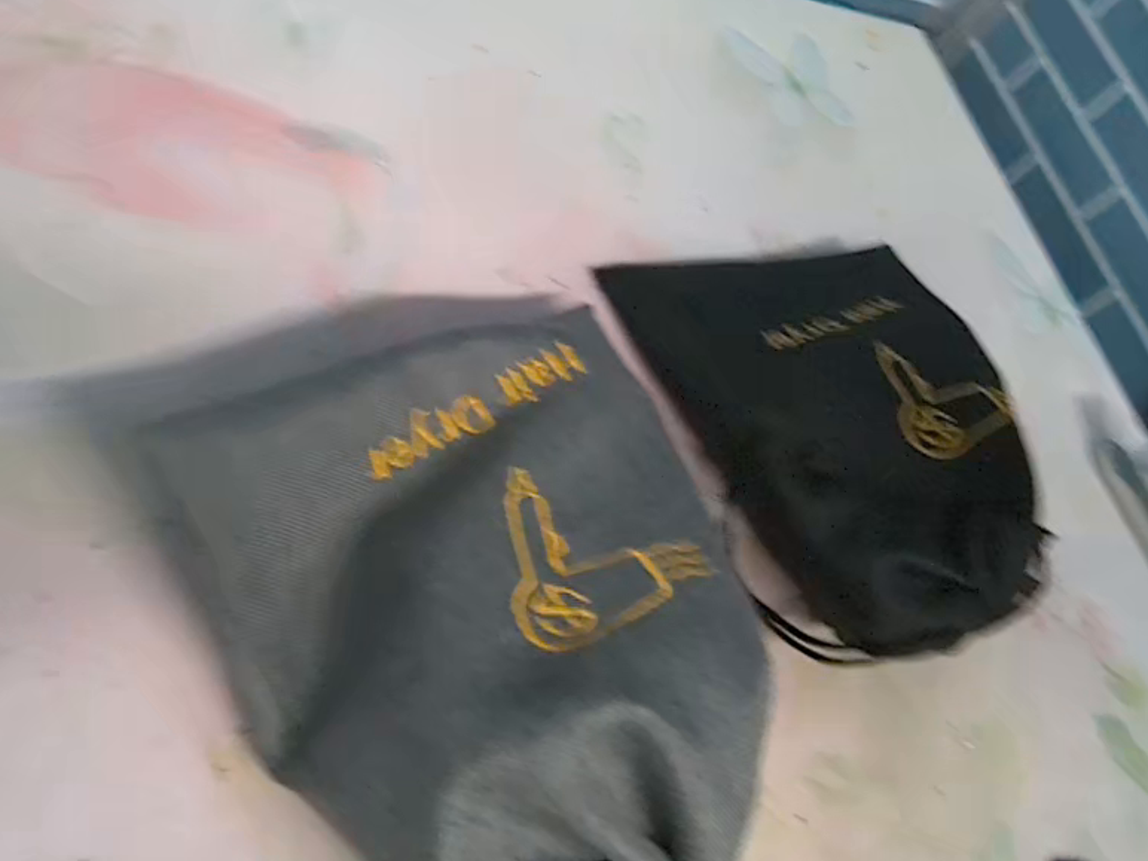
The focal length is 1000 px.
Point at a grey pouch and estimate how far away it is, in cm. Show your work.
Pixel: (497, 640)
Endpoints: (249, 742), (702, 499)
Size in the image = sqrt((702 - 249)**2 + (742 - 499)**2) = 514 px
Physical size ~ 16.5 cm
Distance = focal length * physical size / size in the image = 1000 * 16.5 / 514 = 32.1 cm
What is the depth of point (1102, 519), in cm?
63.1
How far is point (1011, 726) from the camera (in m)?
0.495
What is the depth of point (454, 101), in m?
0.504
